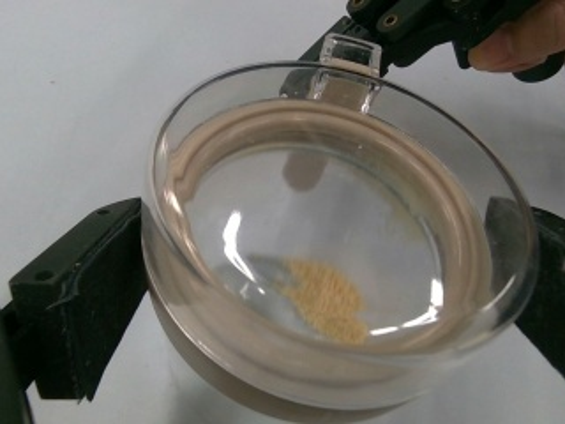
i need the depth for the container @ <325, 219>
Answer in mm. 97 mm
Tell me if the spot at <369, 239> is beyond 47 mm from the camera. yes
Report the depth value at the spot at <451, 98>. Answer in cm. 28.2 cm
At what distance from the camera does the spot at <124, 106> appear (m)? 0.223 m
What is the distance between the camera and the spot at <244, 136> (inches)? 3.6 in
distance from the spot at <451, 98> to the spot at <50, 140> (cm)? 26.4 cm
